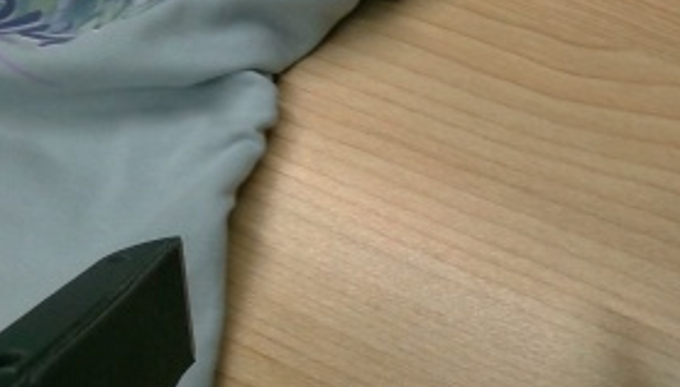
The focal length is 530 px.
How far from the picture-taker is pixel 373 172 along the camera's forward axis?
0.141 metres

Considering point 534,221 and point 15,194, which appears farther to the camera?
point 15,194

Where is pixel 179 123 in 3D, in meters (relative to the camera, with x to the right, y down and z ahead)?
(-0.043, -0.019, 0.152)

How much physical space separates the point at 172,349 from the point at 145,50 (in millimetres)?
91

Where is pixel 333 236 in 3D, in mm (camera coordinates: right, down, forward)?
(-1, 11, 136)

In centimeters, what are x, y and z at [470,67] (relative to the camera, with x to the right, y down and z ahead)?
(3.7, -3.5, 14.8)

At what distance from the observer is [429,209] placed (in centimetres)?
13.4

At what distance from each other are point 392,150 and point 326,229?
0.027 m

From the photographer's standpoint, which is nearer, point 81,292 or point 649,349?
point 81,292

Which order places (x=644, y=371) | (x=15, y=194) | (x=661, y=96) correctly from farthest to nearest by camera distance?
(x=15, y=194), (x=661, y=96), (x=644, y=371)

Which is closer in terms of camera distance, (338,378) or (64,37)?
(338,378)

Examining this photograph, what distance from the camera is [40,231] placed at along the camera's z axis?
14.9 cm

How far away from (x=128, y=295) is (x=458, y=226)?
0.267 feet

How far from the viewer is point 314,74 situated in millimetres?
157

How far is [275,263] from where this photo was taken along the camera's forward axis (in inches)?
5.38

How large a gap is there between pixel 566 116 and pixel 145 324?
0.113 metres

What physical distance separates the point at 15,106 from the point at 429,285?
0.124m

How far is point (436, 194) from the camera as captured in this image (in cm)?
13.5

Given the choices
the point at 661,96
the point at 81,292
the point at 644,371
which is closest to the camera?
the point at 81,292

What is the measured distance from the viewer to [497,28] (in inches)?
5.96

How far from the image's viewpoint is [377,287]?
0.129 m

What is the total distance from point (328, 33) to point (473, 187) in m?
0.065

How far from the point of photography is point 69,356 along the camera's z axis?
0.063 meters
